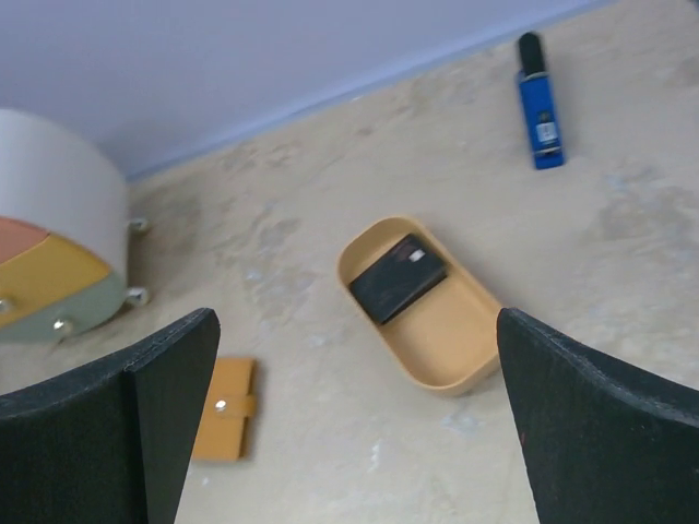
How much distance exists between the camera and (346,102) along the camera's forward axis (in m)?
0.668

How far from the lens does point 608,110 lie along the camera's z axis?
0.504 meters

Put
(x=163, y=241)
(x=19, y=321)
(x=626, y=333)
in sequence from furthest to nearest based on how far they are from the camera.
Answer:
1. (x=163, y=241)
2. (x=19, y=321)
3. (x=626, y=333)

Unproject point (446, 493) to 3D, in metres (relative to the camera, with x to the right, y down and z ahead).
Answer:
(0.082, 0.197, 0.396)

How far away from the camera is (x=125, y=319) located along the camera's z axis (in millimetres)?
637

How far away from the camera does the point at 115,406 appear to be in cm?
8.8

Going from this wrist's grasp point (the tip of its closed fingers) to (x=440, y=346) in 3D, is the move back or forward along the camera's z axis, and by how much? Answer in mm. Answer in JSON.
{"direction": "forward", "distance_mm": 302}

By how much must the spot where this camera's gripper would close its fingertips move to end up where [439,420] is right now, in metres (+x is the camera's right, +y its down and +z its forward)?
(0.080, 0.126, 0.276)

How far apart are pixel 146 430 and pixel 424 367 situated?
371 mm

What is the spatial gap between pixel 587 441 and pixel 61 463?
0.092 m

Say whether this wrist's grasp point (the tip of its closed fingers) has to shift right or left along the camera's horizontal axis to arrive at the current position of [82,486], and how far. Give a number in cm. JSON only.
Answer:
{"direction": "left", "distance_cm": 4.6}

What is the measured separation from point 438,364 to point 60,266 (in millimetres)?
412

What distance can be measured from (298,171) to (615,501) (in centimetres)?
59.4

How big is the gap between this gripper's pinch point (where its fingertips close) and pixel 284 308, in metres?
0.407

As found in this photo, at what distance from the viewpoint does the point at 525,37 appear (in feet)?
1.688

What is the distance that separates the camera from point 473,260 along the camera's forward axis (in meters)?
0.485

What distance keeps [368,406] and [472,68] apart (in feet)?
1.444

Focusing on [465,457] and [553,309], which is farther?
[553,309]

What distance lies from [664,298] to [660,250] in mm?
47

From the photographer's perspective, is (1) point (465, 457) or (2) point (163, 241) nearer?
(1) point (465, 457)

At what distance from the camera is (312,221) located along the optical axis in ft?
1.938

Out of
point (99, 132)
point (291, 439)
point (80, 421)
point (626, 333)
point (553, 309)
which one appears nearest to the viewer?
point (80, 421)

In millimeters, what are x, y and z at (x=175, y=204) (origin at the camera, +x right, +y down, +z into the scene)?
(-257, -85, 707)

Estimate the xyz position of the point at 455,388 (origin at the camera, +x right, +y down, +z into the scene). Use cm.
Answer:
(9.0, 10.7, 39.9)

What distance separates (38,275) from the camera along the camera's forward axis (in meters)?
0.517

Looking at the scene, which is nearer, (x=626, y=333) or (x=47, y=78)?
(x=626, y=333)

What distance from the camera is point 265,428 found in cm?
48.7
